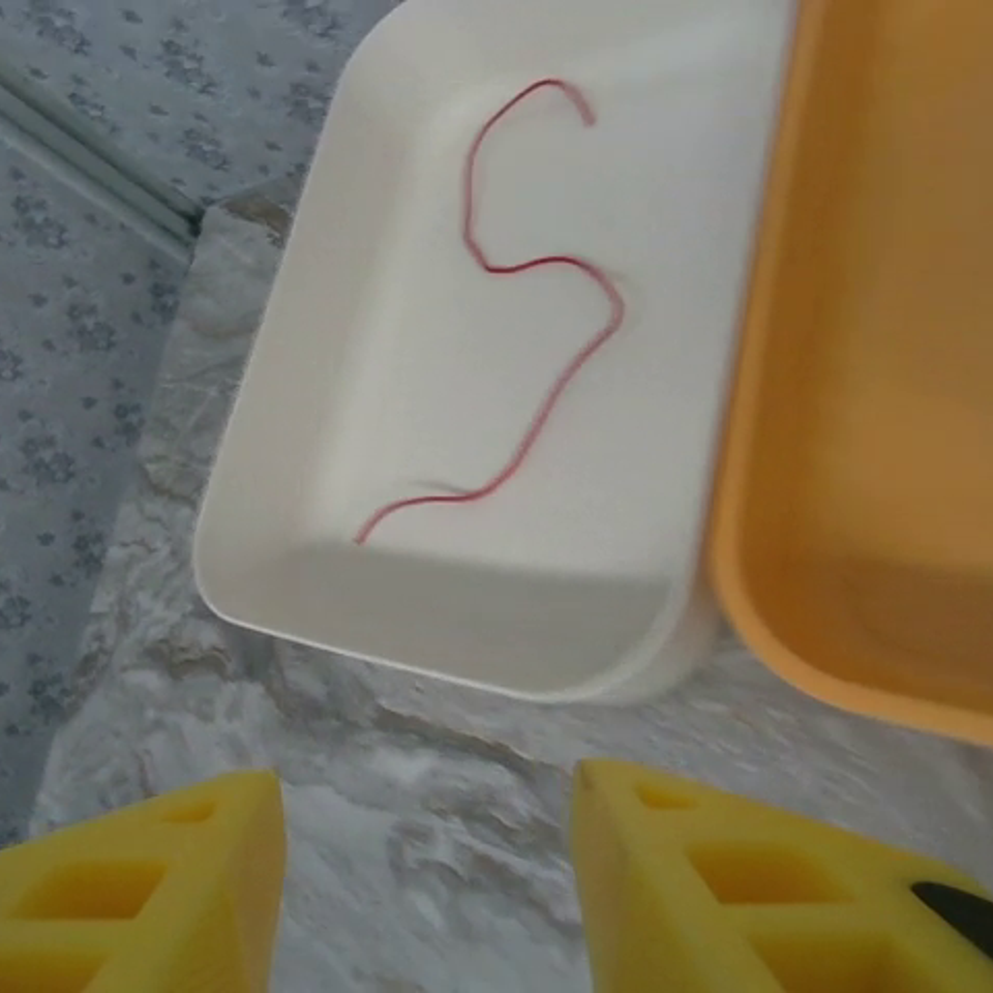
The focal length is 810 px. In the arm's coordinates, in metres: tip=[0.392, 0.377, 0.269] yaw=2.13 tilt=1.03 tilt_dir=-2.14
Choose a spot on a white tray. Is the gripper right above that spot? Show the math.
White tray: at (400, 373)
Spot straight below the gripper: (848, 847)
Offset right in the image ≈ -0.180 m
Offset up in the image ≈ 0.260 m
Image right, in the arm's axes = (cos(yaw), sin(yaw)) = (cos(2.13), sin(2.13)) = (-0.531, 0.848)
Image up, in the arm's axes = (-sin(yaw), cos(yaw)) = (-0.848, -0.531)
Move = offset right × image right + offset up × image up = -0.180 × (-0.531, 0.848) + 0.260 × (-0.848, -0.531) = (-0.125, -0.291) m
New position = tip + move = (0.392, 0.377) + (-0.125, -0.291) = (0.267, 0.086) m
Length of the move = √((-0.125)² + (-0.291)²) = 0.317 m
Lined up (within 0.02 m)? 0.317 ≥ 0.02, so no
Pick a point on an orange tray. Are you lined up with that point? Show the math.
Orange tray: at (896, 522)
Spot straight below the gripper: (848, 847)
Offset right in the image ≈ 0.042 m
Offset up in the image ≈ 0.109 m
Image right, in the arm's axes = (cos(yaw), sin(yaw)) = (cos(2.13), sin(2.13)) = (-0.531, 0.848)
Image up, in the arm's axes = (-sin(yaw), cos(yaw)) = (-0.848, -0.531)
Move = offset right × image right + offset up × image up = 0.042 × (-0.531, 0.848) + 0.109 × (-0.848, -0.531) = (-0.115, -0.022) m
New position = tip + move = (0.392, 0.377) + (-0.115, -0.022) = (0.277, 0.355) m
Length of the move = √((-0.115)² + (-0.022)²) = 0.117 m
Lined up (within 0.02 m)? 0.117 ≥ 0.02, so no
